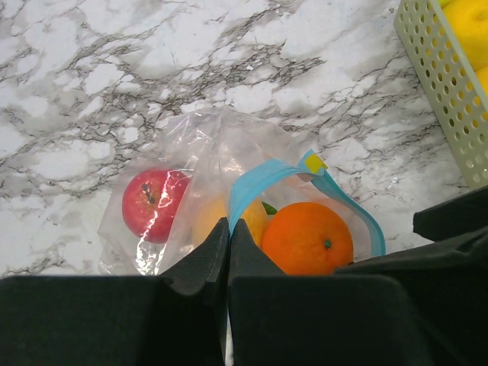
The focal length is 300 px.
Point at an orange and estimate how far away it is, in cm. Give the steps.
Location: (307, 240)
Edge pixels: (263, 238), (351, 238)
Size in the image = 351 - 263 = 88 px
Real size: about 7.1 cm
Depth = focal length * real size / size in the image = 300 * 7.1 / 88 = 24.2 cm
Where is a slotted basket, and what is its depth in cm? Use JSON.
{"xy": [458, 99], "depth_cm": 27.2}
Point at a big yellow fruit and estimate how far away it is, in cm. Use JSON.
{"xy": [467, 15], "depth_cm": 26.9}
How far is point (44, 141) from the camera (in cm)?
39.4
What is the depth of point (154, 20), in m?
0.408
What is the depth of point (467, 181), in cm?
30.3
